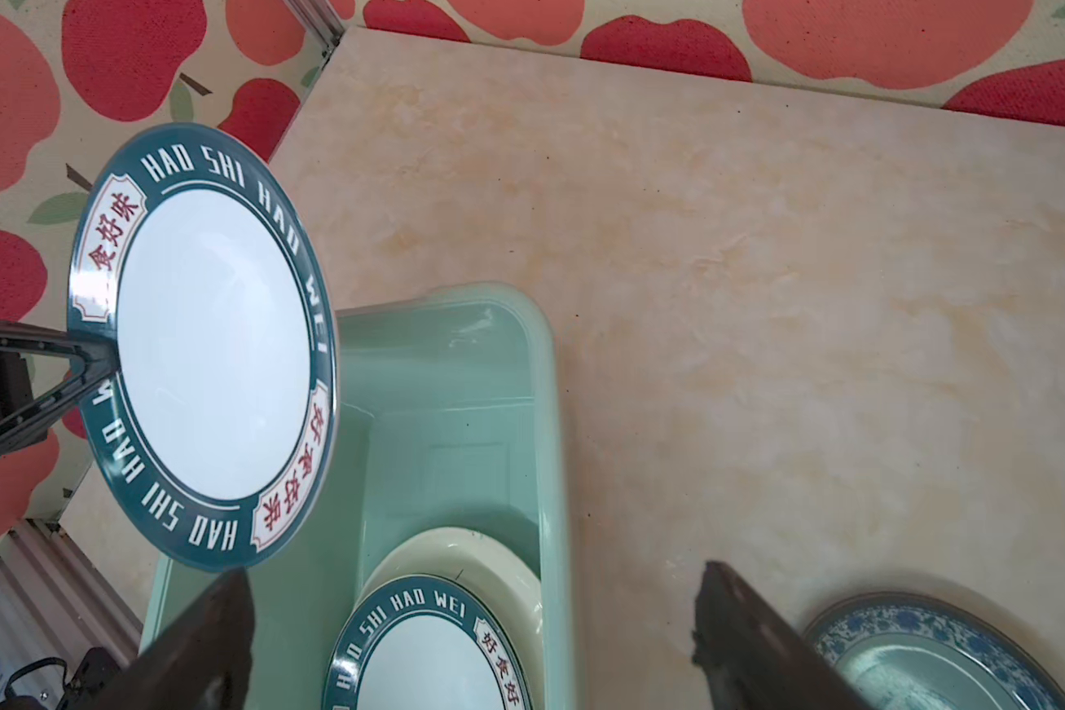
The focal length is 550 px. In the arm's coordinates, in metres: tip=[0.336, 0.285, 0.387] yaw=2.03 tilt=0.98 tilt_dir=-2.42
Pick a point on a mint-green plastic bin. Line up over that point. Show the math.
Mint-green plastic bin: at (451, 425)
Where the gripper would land: (646, 589)
Gap right in the picture ≈ -0.158 m
Gap up in the picture ≈ 0.125 m
Picture right, in the arm's axes = (cos(yaw), sin(yaw)) = (cos(2.03), sin(2.03)) = (-0.443, 0.896)
Picture up, in the arm's axes = (-sin(yaw), cos(yaw)) = (-0.896, -0.443)
Move = gap right × picture right + gap up × picture up = -0.158 × (-0.443, 0.896) + 0.125 × (-0.896, -0.443) = (-0.042, -0.197) m
Goal = tip + move = (0.336, 0.285) + (-0.042, -0.197) = (0.294, 0.088) m
Distance to move = √((-0.042)² + (-0.197)²) = 0.201 m
Already lined up (within 0.02 m)? 0.201 ≥ 0.02, so no
